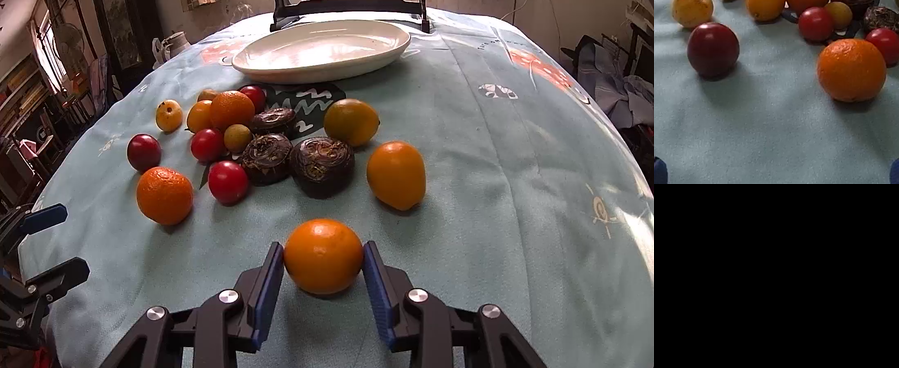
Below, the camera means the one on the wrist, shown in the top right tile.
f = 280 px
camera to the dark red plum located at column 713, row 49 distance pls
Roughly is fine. 19 centimetres
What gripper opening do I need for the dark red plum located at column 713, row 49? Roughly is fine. 4 centimetres
